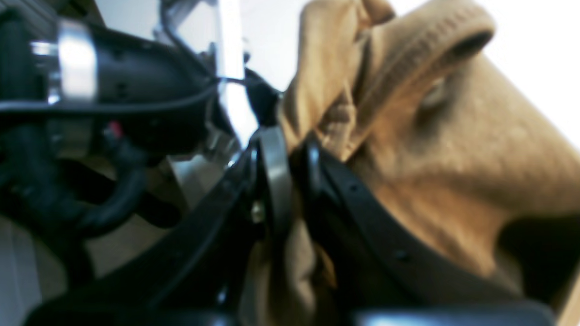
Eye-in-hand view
Order pixel (x=96, y=72) and pixel (x=180, y=242) by distance to the camera: which is closest? -> pixel (x=180, y=242)
Order pixel (x=289, y=26) and pixel (x=195, y=81) by distance to the camera: which is closest? -> pixel (x=195, y=81)
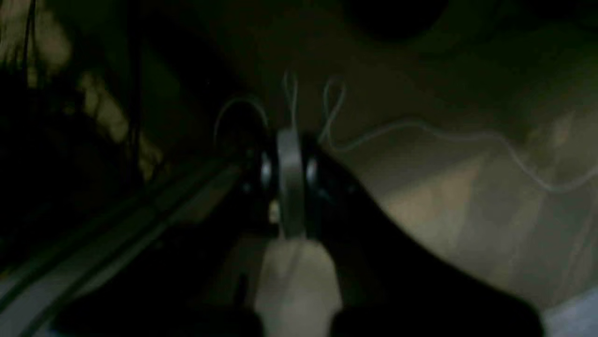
Order pixel (x=499, y=270) and pixel (x=480, y=158) by distance to the camera: which is closest? -> pixel (x=480, y=158)
Order pixel (x=489, y=249) and pixel (x=575, y=107) by distance to the camera: which is closest? -> pixel (x=575, y=107)
